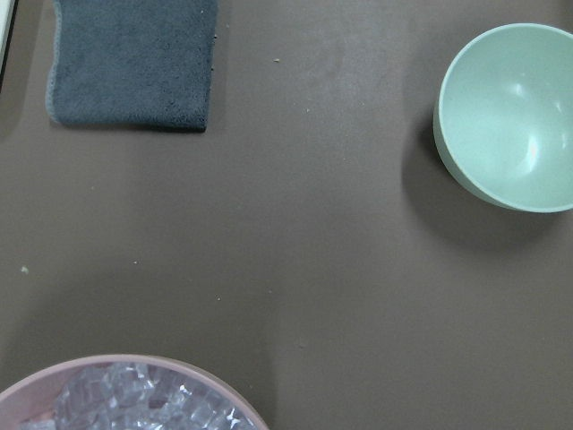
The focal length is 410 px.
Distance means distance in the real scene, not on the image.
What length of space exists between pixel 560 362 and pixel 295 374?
8.02 inches

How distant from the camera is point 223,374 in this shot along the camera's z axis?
0.310 meters

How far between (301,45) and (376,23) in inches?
2.63

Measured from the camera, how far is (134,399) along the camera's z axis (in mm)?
238

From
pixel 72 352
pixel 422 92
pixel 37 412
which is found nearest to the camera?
pixel 37 412

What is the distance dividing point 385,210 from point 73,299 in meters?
0.251

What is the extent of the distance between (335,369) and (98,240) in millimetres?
207

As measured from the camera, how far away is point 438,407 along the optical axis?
309mm

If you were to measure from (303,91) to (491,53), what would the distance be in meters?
0.143

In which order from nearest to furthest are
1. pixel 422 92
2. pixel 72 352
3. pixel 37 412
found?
pixel 37 412 → pixel 72 352 → pixel 422 92

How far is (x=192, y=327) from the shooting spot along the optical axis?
1.032 ft

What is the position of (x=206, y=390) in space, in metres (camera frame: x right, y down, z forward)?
(-0.043, 0.094, 0.220)

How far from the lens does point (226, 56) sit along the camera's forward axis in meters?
0.344

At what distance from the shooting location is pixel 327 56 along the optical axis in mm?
345

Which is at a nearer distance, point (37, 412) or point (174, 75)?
point (37, 412)

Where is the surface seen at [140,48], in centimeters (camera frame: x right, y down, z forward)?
(-11.9, -13.3, 33.3)

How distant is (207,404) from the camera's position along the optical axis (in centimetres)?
21.8

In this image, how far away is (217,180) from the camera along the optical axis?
33.0 centimetres

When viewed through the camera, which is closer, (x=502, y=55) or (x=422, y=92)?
(x=502, y=55)

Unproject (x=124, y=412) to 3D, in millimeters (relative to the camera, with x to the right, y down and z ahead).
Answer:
(-94, 115, 239)

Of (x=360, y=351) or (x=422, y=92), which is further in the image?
(x=422, y=92)

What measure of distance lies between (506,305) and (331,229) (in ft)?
0.483

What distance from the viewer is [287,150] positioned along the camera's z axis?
0.334m
